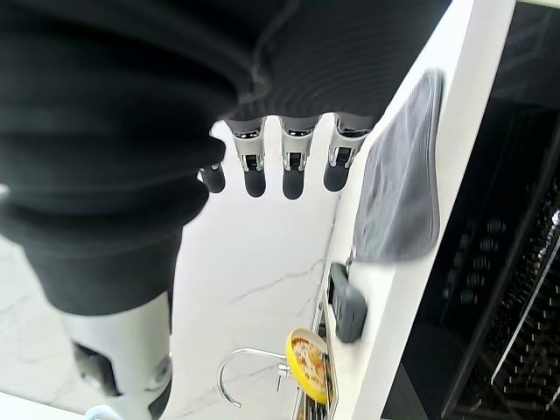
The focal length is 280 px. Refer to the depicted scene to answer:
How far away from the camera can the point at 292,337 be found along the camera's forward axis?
2.207ft

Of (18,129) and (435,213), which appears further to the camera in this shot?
(435,213)

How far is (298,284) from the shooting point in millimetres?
925

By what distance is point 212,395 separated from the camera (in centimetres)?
112.0

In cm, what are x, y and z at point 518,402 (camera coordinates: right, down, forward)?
(38.4, 27.1, 40.7)

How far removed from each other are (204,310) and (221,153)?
1.02 m

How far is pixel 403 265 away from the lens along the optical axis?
32.6 cm

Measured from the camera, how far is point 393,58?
0.07 m

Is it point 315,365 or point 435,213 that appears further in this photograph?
point 315,365

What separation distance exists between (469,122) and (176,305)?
1.00 meters

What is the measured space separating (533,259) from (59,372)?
1.51 meters

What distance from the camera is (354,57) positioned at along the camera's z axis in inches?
2.64

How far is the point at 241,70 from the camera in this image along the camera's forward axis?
0.06 metres

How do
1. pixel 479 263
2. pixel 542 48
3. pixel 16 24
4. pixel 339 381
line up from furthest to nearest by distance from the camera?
pixel 339 381, pixel 479 263, pixel 542 48, pixel 16 24

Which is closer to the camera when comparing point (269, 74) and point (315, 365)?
point (269, 74)

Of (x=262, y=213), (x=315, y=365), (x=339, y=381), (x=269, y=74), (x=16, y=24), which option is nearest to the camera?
(x=16, y=24)

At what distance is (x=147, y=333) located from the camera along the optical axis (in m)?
0.07

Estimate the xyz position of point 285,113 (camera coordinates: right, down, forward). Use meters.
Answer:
(0.006, -0.034, 0.083)

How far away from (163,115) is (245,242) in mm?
869

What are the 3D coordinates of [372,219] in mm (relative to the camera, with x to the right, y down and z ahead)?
(182, -10, 471)

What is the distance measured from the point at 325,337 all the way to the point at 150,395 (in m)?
0.76

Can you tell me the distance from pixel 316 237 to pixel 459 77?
62.9 cm

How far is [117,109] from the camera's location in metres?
0.04
